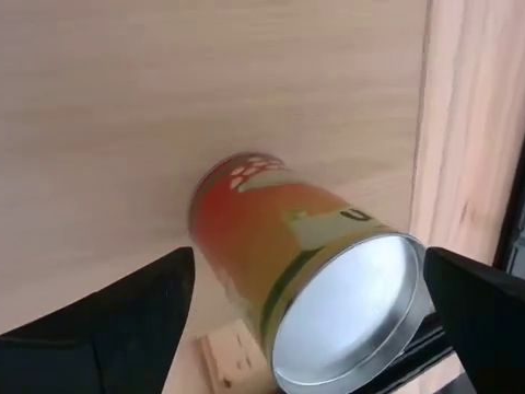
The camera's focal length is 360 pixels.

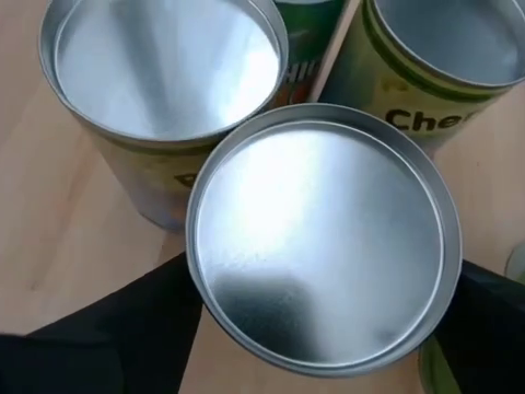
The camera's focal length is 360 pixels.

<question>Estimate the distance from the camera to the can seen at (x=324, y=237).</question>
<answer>I'd say 3.4 in.</answer>
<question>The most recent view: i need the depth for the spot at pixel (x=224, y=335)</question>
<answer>Maybe 6.6 in.</answer>
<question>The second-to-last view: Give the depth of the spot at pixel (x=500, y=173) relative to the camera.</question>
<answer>Roughly 15.2 in.</answer>
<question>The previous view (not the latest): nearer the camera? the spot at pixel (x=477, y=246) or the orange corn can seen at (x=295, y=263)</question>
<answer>The orange corn can seen at (x=295, y=263) sits closer.</answer>
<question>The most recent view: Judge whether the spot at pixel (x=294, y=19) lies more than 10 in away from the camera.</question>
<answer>No.</answer>
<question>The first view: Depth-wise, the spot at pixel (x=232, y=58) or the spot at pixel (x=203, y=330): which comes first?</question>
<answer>The spot at pixel (x=232, y=58) is nearer the lens.</answer>
